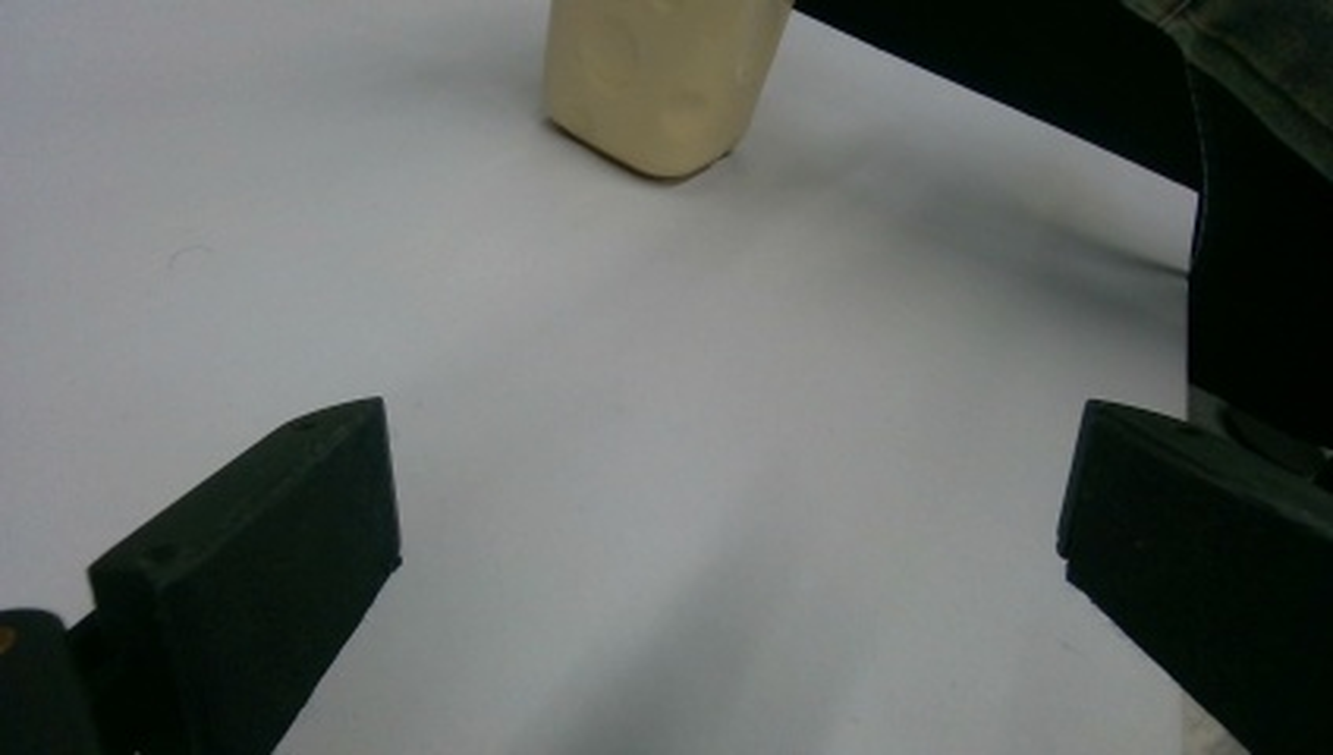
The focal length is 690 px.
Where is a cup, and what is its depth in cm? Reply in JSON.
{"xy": [671, 77], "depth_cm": 26.5}
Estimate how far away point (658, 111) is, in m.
0.275
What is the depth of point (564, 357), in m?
0.216
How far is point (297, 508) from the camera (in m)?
0.064
